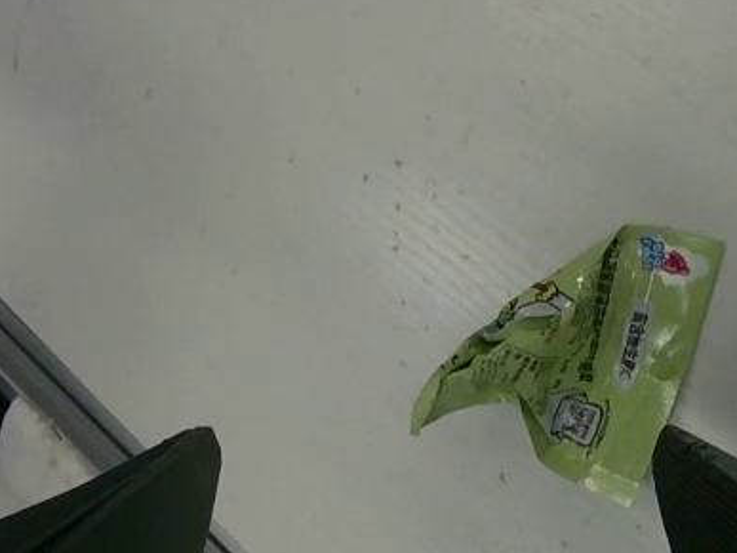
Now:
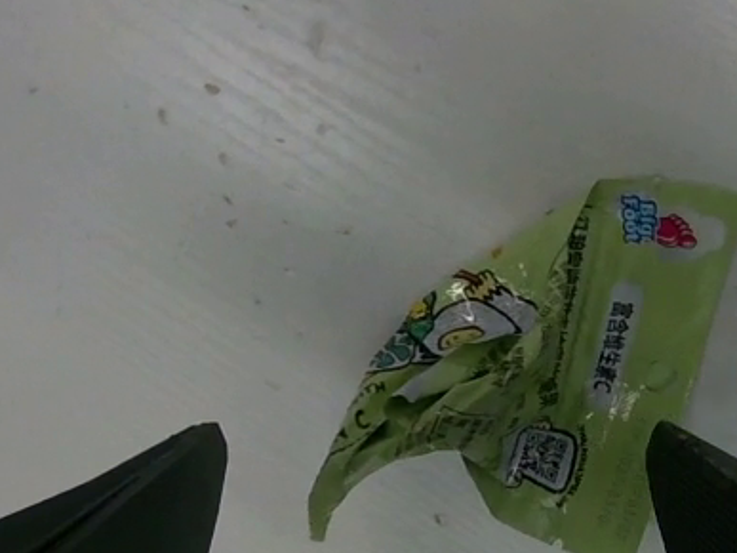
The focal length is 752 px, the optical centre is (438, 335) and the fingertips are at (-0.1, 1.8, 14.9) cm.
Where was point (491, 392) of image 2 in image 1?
[539, 338]
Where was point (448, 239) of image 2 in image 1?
[530, 264]
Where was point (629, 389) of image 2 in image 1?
[642, 377]
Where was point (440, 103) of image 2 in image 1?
[534, 178]
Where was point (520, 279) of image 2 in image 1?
[571, 286]
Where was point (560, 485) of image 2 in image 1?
[588, 441]
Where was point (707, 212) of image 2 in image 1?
[698, 252]
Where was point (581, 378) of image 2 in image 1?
[610, 365]
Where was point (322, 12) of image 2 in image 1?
[471, 121]
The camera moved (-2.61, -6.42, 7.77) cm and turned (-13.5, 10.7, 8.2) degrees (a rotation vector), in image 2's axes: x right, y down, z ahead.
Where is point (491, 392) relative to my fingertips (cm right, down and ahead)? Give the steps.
Match in image 1: (539, 338)
Lens distortion: small
Corrected for the turn = (539, 338) rotated by (13.5, -10.7, -8.2) degrees = (385, 154)
Parallax in y = 154 - 392 = -238 px
Pixels from centre = 154 - 335 = -181 px
Depth = (focal length * move down - pixels from centre * move ahead) / parallax = (752 * (-6.42) - (-181) * 7.77) / (-238) = (-4827.84 - (-1406.37)) / (-238) = -3421.47 / (-238) = 14.4 cm
Right of the camera = (x - centre x) * depth / focal length = (491 - 438) * 14.4 / 752 = 1.0 cm
Down from the camera = (y - centre y) * depth / focal length = (392 - 335) * 14.4 / 752 = 1.1 cm
Offset = (right, down, depth) - fingertips = (1.0, 1.1, 14.4) - (-0.1, 1.8, 14.9) = (1.1, -0.7, -0.5) cm
Between the fingers? yes
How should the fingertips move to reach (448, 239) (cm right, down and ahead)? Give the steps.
Match in image 1: (530, 264)
Lens distortion: small
Corrected for the turn = (530, 264) rotated by (13.5, -10.7, -8.2) degrees = (365, 75)
Parallax in y = 75 - 239 = -164 px
Pixels from centre = 75 - 335 = -260 px
Depth = (focal length * move down - pixels from centre * move ahead) / parallax = (752 * (-6.42) - (-260) * 7.77) / (-164) = (-4827.84 - (-2020.2)) / (-164) = -2807.64 / (-164) = 17.1 cm
Right of the camera = (x - centre x) * depth / focal length = (448 - 438) * 17.1 / 752 = 0.2 cm
Down from the camera = (y - centre y) * depth / focal length = (239 - 335) * 17.1 / 752 = -2.2 cm
Offset = (right, down, depth) - fingertips = (0.2, -2.2, 17.1) - (-0.1, 1.8, 14.9) = (0.3, -4.0, 2.2) cm
Between the fingers? no
